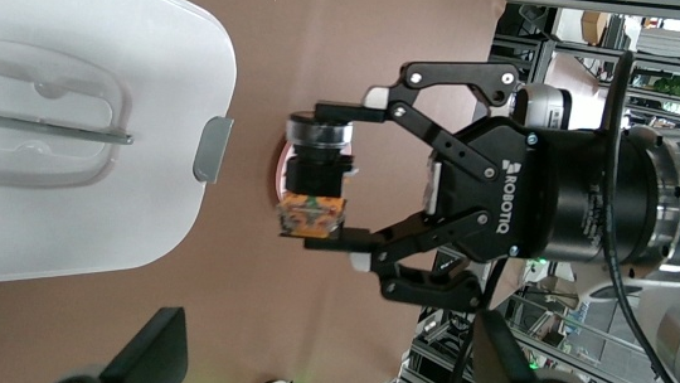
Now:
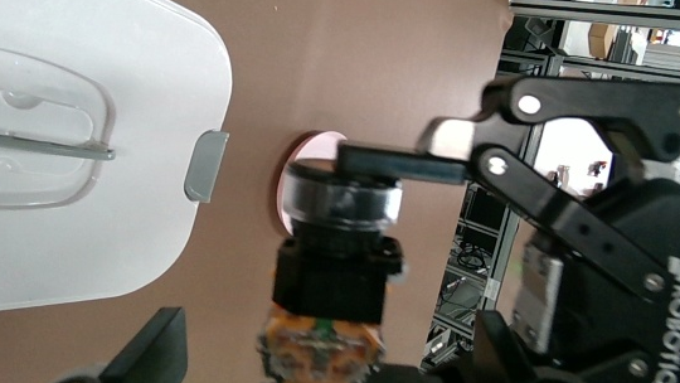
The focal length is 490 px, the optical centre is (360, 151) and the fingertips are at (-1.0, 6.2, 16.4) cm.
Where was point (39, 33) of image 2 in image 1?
[65, 30]
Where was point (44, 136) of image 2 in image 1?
[71, 123]
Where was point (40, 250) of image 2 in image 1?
[67, 225]
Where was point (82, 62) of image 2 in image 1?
[102, 55]
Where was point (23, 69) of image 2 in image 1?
[51, 63]
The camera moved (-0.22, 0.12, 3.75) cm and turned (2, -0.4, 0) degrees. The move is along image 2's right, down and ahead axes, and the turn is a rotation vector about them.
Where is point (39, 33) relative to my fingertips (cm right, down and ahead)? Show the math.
In image 1: (65, 30)
Lens distortion: small
Corrected for the turn = (65, 30) rotated by (-2, 0.4, 0) degrees = (72, 48)
Disparity in x = 72 - 39 = 33 px
Pixels from centre = 72 - 360 = -288 px
Depth = (focal length * move right - pixels from centre * move ahead) / disparity = (490 * (-0.22) - (-288) * 3.75) / 33 = (-107.8 - (-1080)) / 33 = 972.2 / 33 = 29.5 cm
Right of the camera ~ -19.6 cm
Down from the camera ~ -7.2 cm
Offset = (right, down, depth) - fingertips = (-19.6, -7.2, 29.5) - (-1.0, 6.2, 16.4) = (-18.6, -13.4, 13.1) cm
Between the fingers? no
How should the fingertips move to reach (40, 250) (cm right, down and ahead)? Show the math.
In image 1: (67, 225)
Lens distortion: small
Corrected for the turn = (67, 225) rotated by (-2, 0.4, 0) degrees = (70, 242)
Disparity in x = 70 - 40 = 30 px
Pixels from centre = 70 - 360 = -290 px
Depth = (focal length * move right - pixels from centre * move ahead) / disparity = (490 * (-0.22) - (-290) * 3.75) / 30 = (-107.8 - (-1087.5)) / 30 = 979.7 / 30 = 32.7 cm
Right of the camera ~ -21.6 cm
Down from the camera ~ 6.7 cm
Offset = (right, down, depth) - fingertips = (-21.6, 6.7, 32.7) - (-1.0, 6.2, 16.4) = (-20.6, 0.5, 16.3) cm
Between the fingers? no
